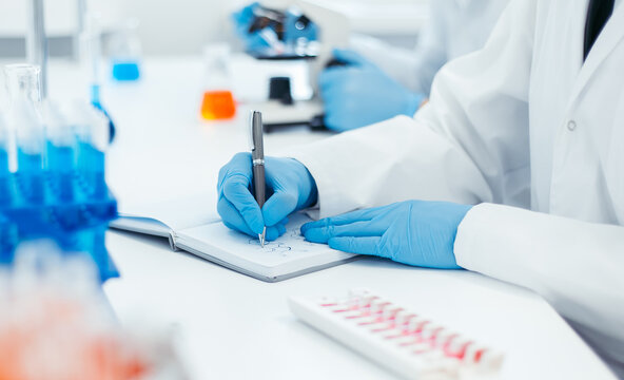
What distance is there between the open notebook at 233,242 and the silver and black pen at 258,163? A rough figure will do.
85 mm
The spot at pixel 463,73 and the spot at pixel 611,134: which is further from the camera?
The spot at pixel 463,73
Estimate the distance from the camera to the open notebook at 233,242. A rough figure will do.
1041 mm
